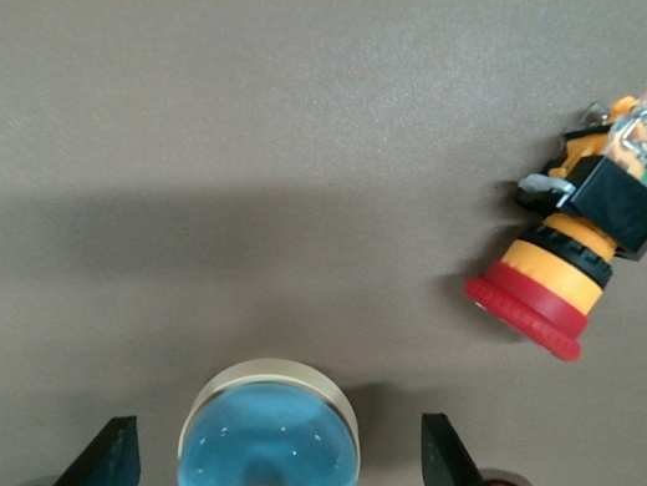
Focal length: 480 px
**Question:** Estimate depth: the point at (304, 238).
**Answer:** roughly 0.161 meters

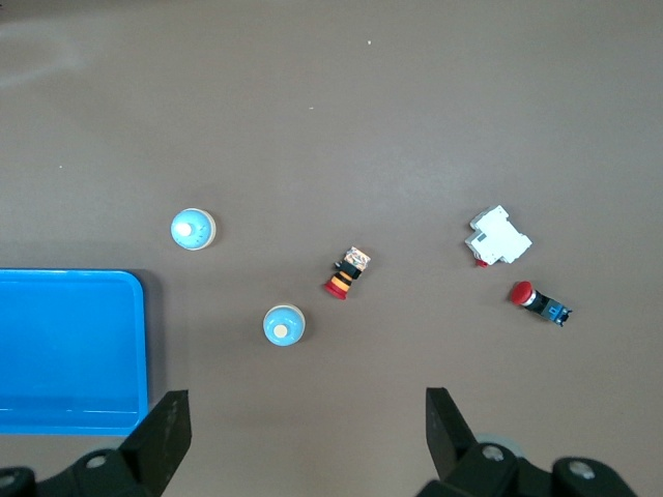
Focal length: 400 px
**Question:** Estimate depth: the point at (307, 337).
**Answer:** roughly 0.630 meters

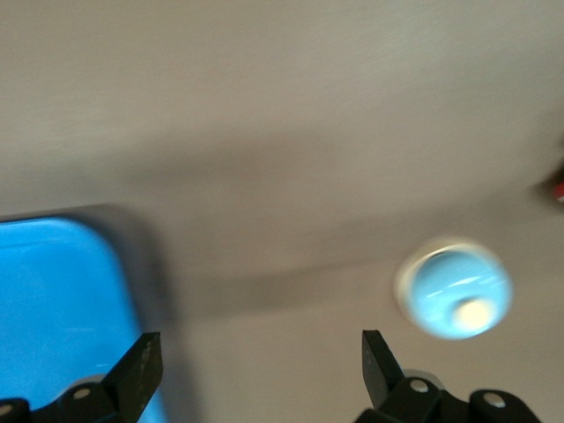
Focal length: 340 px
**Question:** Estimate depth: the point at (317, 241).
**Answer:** roughly 0.231 meters

